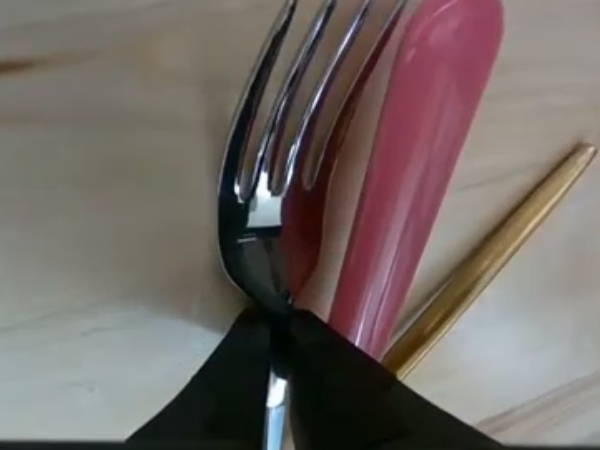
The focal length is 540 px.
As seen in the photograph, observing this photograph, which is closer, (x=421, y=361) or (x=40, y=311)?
(x=40, y=311)

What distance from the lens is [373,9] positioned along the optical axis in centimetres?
8.8

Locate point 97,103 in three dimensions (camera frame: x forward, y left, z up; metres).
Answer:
(0.076, 0.030, 0.018)

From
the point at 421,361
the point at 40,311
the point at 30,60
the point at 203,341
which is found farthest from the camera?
the point at 421,361

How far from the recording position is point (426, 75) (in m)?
0.096

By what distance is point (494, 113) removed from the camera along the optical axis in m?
0.113

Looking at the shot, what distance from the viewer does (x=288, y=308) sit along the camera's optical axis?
105 mm

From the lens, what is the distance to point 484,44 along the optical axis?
0.098m

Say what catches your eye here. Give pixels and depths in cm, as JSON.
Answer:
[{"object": "silver-headed fork", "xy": [263, 213], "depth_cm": 9.7}]

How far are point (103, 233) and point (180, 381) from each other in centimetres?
4.3

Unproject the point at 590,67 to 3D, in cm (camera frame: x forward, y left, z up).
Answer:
(11.7, -5.8, 3.2)

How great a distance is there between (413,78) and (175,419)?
68mm

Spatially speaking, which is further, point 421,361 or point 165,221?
point 421,361

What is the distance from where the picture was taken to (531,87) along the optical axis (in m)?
0.113

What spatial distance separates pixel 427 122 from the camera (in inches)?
3.93

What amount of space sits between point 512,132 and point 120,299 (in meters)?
0.086

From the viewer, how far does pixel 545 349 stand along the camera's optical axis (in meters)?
0.177

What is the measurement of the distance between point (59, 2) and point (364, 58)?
0.049 meters
